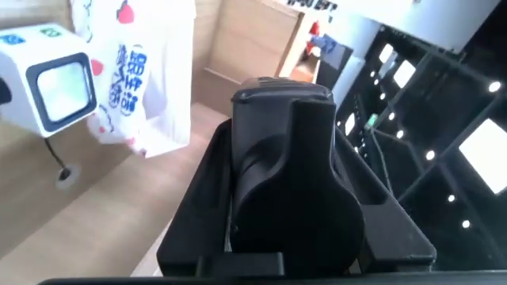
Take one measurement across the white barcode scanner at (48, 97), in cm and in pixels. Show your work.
True span: about 13.6 cm
Endpoints: (48, 24), (48, 137)
Span in the image = 137 - 24 = 113 px
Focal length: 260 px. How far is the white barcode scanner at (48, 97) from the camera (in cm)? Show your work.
Depth = focal length * true span / span in the image = 260 * 13.6 / 113 = 31.3 cm
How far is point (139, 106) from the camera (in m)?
0.398
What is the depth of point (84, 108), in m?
0.353
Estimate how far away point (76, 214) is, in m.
0.484
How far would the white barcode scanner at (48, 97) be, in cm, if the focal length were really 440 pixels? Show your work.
Depth = focal length * true span / span in the image = 440 * 13.6 / 113 = 53.0 cm
